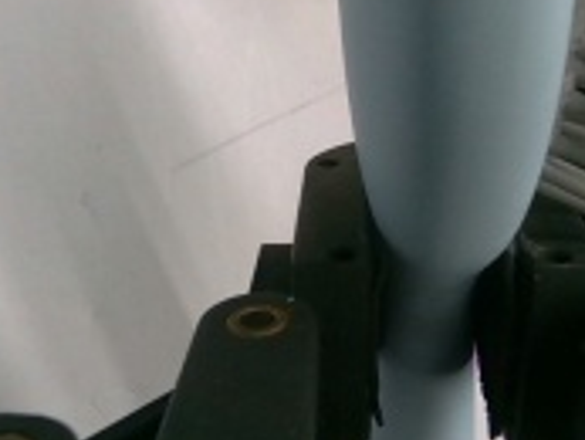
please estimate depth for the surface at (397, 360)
Along the camera's viewing axis, the surface at (397, 360) is 3.4 in out.
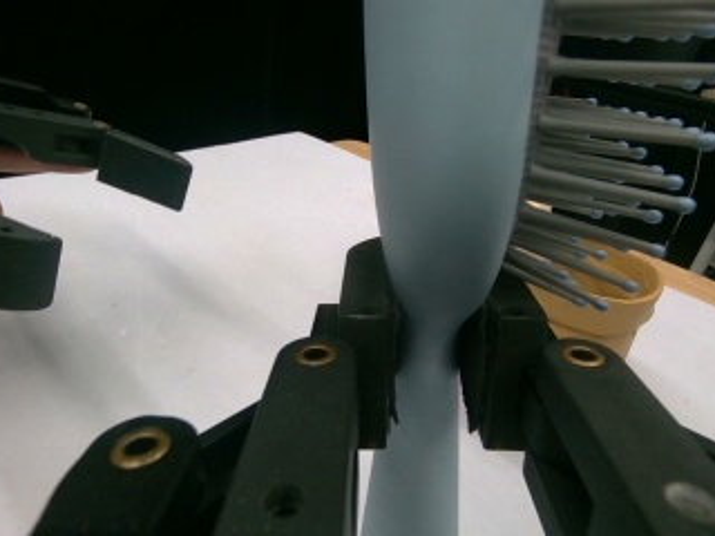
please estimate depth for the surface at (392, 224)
Along the camera's viewing axis, the surface at (392, 224) is 2.9 in out.
